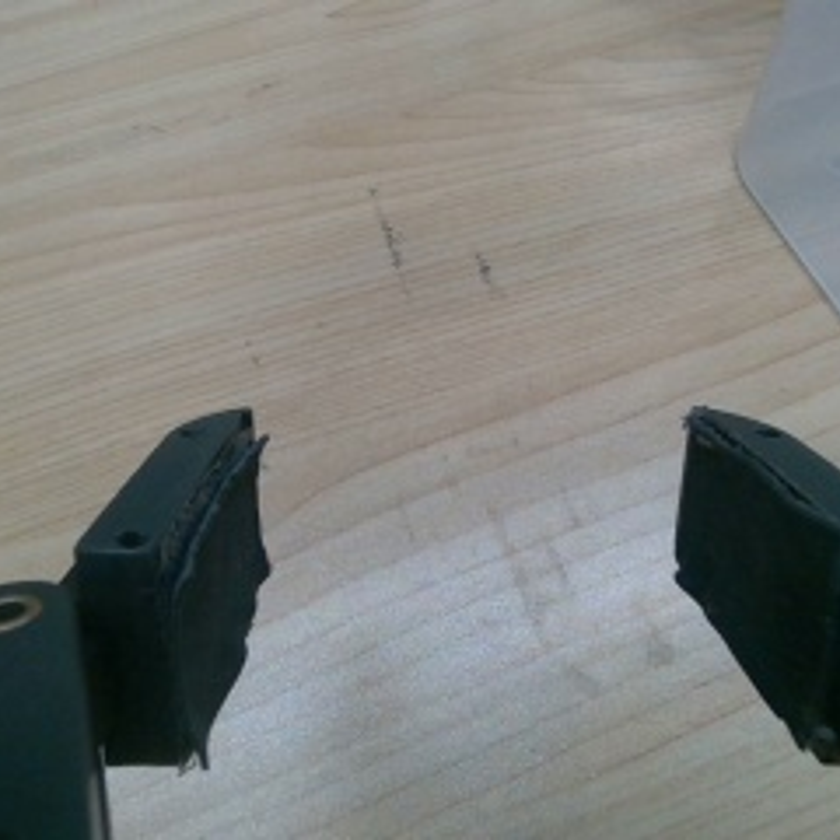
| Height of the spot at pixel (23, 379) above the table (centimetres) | 0.0 |
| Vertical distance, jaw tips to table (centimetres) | 5.5 |
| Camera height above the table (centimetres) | 15.9 |
